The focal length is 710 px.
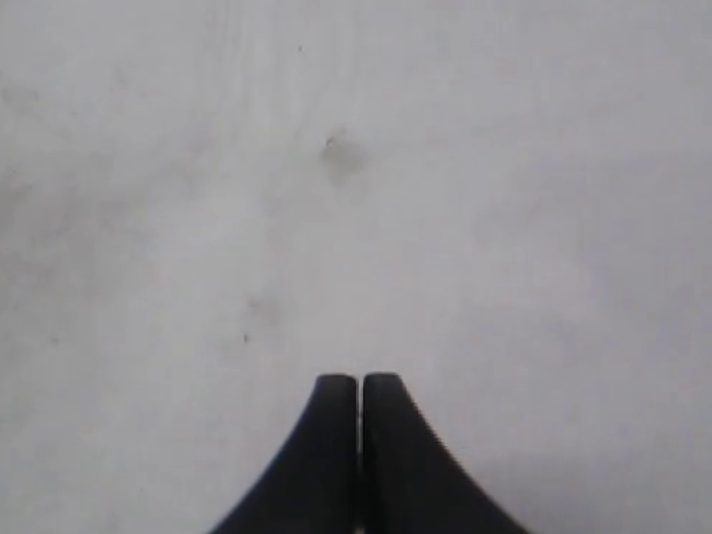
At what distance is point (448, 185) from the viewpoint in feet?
0.769

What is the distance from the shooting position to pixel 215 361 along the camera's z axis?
0.215 meters

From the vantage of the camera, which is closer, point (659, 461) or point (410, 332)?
point (659, 461)

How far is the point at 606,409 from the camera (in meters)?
0.187

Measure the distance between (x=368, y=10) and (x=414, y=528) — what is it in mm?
251

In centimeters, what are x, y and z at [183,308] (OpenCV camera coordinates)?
(-5.5, 1.3, 22.7)

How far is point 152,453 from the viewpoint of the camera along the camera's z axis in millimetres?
203

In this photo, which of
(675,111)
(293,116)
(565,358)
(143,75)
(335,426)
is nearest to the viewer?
(335,426)

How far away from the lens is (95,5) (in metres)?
0.322

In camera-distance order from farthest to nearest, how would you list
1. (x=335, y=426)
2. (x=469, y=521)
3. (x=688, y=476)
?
(x=688, y=476)
(x=335, y=426)
(x=469, y=521)

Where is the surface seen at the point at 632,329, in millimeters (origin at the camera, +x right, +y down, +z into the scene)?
(77, 17, 198)

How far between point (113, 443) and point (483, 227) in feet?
0.421

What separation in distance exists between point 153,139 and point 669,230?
0.609 ft

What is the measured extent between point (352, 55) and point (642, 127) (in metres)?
0.112

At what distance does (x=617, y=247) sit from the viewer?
212 millimetres

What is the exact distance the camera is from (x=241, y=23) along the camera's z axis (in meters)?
0.298

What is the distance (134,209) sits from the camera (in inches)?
9.96

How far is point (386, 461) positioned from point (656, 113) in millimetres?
190

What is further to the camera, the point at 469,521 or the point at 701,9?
the point at 701,9

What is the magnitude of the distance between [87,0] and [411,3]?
154mm

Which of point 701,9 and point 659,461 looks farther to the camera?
point 701,9

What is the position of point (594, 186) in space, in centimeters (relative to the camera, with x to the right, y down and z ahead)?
(7.6, -2.6, 22.4)

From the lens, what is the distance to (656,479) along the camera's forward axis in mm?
177
